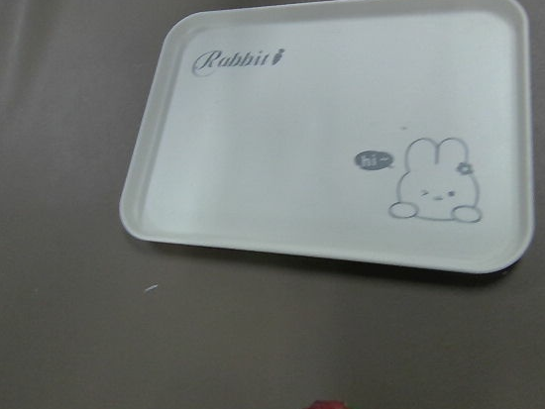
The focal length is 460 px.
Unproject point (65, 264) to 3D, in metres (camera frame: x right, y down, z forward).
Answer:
(-0.176, 0.051, 0.397)

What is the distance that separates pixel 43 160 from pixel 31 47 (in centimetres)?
15.3

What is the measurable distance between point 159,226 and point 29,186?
6.08 inches

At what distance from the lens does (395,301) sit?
0.998 feet

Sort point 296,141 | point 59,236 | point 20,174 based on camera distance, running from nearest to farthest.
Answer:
point 296,141 → point 59,236 → point 20,174

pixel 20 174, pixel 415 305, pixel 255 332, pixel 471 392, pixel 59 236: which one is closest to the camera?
pixel 471 392

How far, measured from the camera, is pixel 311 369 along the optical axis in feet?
1.009

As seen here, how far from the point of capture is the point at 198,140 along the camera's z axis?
15.58 inches

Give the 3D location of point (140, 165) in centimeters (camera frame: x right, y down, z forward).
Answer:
(-11.5, -3.4, 40.0)

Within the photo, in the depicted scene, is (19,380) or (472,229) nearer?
(472,229)

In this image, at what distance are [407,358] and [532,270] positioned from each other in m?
0.096

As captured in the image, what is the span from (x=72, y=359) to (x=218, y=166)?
0.190 m

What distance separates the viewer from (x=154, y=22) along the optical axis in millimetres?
461

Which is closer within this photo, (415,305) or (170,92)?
(415,305)

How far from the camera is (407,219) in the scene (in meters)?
0.318

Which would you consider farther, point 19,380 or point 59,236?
point 59,236

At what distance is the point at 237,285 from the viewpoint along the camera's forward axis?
13.50 inches

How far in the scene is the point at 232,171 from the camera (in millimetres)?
375

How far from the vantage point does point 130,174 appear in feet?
1.295

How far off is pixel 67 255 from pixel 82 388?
0.365 ft

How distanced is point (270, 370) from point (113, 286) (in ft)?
0.486

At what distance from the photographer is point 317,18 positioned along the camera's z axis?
39.7cm

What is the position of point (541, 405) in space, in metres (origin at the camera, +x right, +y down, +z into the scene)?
(0.155, 0.116, 0.261)
